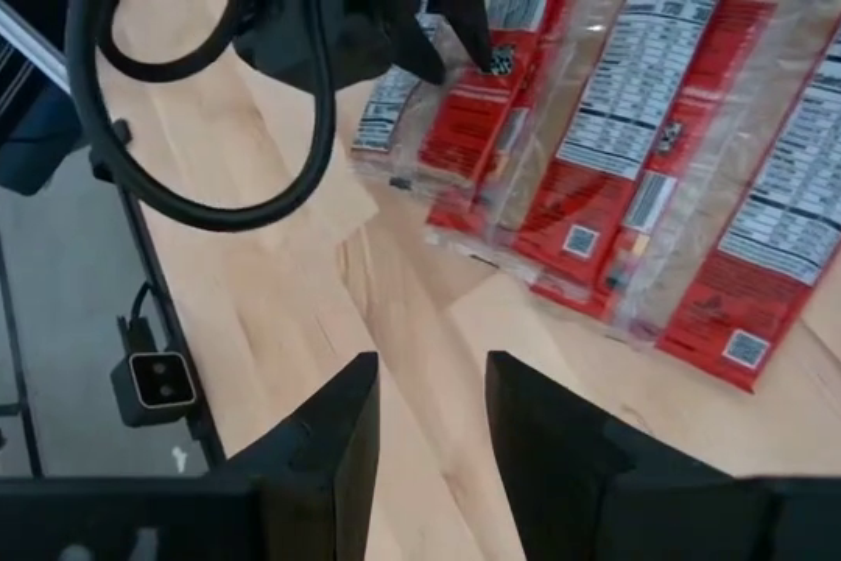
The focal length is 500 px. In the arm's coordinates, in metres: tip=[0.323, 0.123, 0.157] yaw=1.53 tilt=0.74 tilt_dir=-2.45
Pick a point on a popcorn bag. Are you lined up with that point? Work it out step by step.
Popcorn bag: pixel (745, 243)
Spot straight below the gripper: (583, 368)
Error right in the image ≈ 0.071 m
Error up in the image ≈ 0.053 m
Image right, in the arm's axes = (cos(yaw), sin(yaw)) = (cos(1.53), sin(1.53)) = (0.041, 0.999)
Image up, in the arm's axes = (-sin(yaw), cos(yaw)) = (-0.999, 0.041)
Move = error right · image right + error up · image up = 0.071 · (0.041, 0.999) + 0.053 · (-0.999, 0.041) = (-0.050, 0.073) m
Target = tip + move = (0.323, 0.123) + (-0.050, 0.073) = (0.273, 0.196) m
Length of the move = √((-0.050)² + 0.073²) = 0.088 m
Lined up (within 0.02 m)? 0.088 ≥ 0.02, so no
